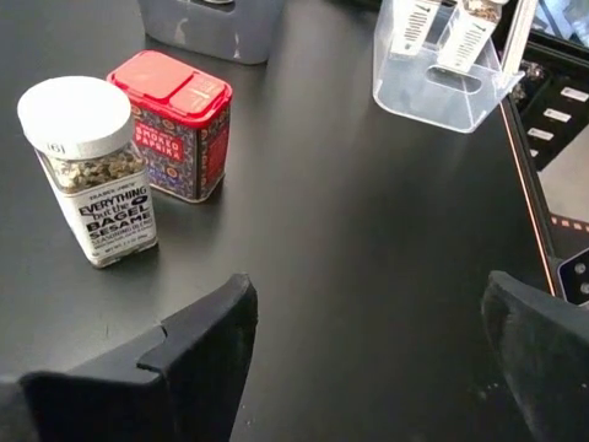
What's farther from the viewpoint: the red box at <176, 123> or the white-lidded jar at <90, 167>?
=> The red box.
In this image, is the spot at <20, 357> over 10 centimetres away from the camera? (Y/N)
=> Y.
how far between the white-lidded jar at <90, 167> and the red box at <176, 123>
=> 6.4 centimetres.
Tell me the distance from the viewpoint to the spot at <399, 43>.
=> 37.1 centimetres.
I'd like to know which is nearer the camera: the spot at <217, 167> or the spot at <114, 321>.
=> The spot at <114, 321>.
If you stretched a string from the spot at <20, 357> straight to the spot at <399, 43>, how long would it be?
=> 37.4 centimetres.
